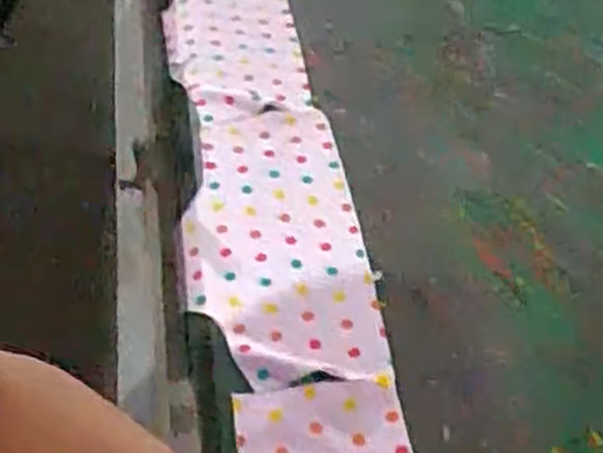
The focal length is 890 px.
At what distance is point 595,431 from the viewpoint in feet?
2.10

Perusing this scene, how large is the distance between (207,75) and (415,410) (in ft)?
1.46

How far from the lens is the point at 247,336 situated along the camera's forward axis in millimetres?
706

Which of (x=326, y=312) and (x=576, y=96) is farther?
(x=576, y=96)

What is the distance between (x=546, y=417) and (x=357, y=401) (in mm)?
140

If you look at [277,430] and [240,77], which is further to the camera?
[240,77]

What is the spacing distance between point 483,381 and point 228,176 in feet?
1.02

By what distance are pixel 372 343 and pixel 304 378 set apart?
0.07 metres

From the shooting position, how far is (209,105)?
2.934ft

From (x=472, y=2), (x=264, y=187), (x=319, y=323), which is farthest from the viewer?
(x=472, y=2)

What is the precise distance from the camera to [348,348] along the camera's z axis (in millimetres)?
695

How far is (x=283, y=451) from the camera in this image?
0.64 m

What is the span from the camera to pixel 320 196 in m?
0.81

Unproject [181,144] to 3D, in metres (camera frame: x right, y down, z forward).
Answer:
(-0.119, -0.082, 0.880)

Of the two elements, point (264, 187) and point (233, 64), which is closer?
point (264, 187)

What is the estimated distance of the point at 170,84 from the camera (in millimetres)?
931

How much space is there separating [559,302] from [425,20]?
416 millimetres

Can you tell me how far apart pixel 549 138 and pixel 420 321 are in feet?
1.50

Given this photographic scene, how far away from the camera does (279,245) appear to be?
2.540 ft

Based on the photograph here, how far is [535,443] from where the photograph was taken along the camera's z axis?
2.091 ft

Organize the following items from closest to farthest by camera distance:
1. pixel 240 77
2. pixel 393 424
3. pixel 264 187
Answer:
pixel 393 424 < pixel 264 187 < pixel 240 77

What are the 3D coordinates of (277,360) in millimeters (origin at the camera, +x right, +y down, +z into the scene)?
(-18, 102, 680)

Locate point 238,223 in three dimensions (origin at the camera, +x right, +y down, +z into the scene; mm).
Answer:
(-56, -3, 790)
